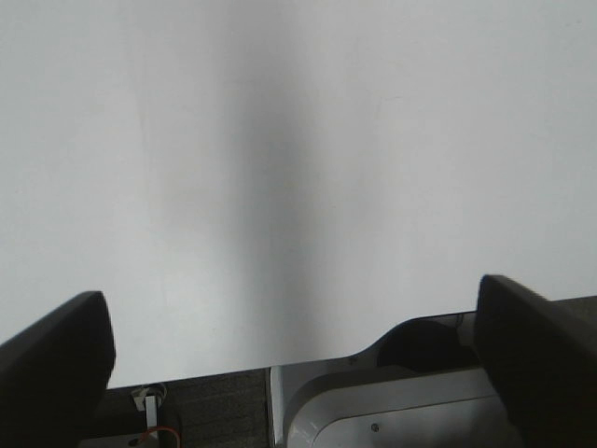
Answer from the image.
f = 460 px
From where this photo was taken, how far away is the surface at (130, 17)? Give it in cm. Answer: 31.4 centimetres
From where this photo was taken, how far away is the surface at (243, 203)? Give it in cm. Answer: 33.9 centimetres
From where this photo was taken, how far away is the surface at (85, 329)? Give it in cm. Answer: 10.6 centimetres
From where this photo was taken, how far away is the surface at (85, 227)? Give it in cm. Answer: 32.2 centimetres
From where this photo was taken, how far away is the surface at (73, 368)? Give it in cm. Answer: 10.1 centimetres
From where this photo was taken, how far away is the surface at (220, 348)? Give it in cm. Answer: 34.5 centimetres
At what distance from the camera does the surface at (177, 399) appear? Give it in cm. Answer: 123.4 centimetres
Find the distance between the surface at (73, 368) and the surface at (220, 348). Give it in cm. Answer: 25.5 centimetres
